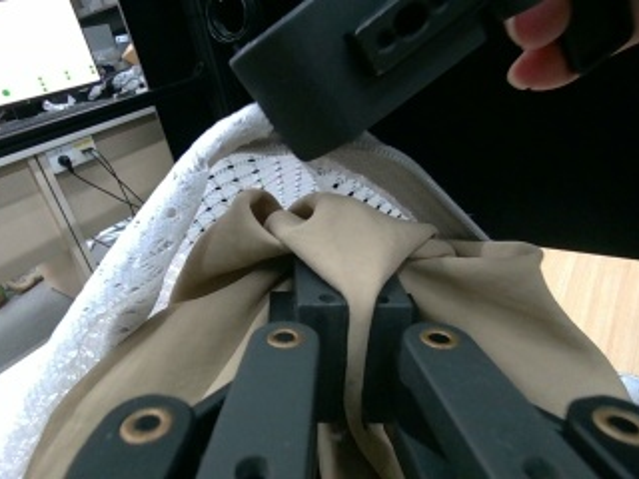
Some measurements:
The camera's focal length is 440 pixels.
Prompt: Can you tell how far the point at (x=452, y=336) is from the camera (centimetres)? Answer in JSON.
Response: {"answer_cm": 7.4}

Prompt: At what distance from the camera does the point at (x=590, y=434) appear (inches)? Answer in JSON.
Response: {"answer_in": 2.2}

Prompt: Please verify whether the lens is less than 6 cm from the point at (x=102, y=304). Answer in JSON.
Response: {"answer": false}

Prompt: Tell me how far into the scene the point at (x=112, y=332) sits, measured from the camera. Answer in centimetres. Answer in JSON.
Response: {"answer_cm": 10.0}

